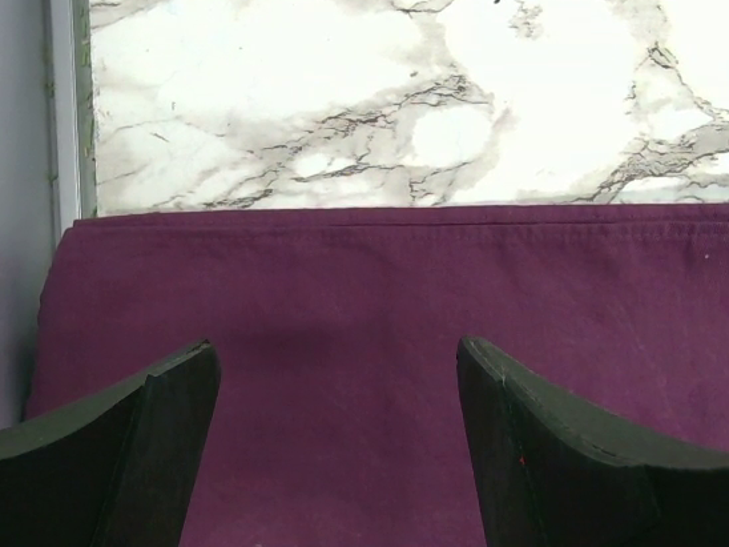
Q: Of the surface at x=707, y=56 and the surface at x=140, y=383, which one is farther from the camera?
a: the surface at x=707, y=56
b: the surface at x=140, y=383
A: a
Q: how far away is the surface at x=144, y=88 from the camera in this shot
a: 156 mm
b: 334 mm
c: 487 mm
d: 228 mm
A: d
Q: Tell me the distance from the viewpoint to the surface at x=307, y=381.
a: 910 mm
b: 453 mm
c: 225 mm
d: 1832 mm
A: c
Q: Is the surface at x=704, y=421 nearer than 400 mm to the camera or not?
a: Yes
b: No
A: a
Q: how far away is the surface at x=335, y=171 from the surface at x=707, y=56
a: 170 mm
b: 372 mm
c: 815 mm
d: 1784 mm
A: a
Q: is the camera less than 100 mm away from the surface at x=574, y=113
a: Yes
b: No
A: b
Q: Let me know the depth of the surface at x=335, y=171.
a: 339 mm
b: 503 mm
c: 228 mm
A: c
Q: How far is it from the surface at x=140, y=383 over to the surface at x=307, y=381?
a: 125 mm
b: 61 mm
A: a
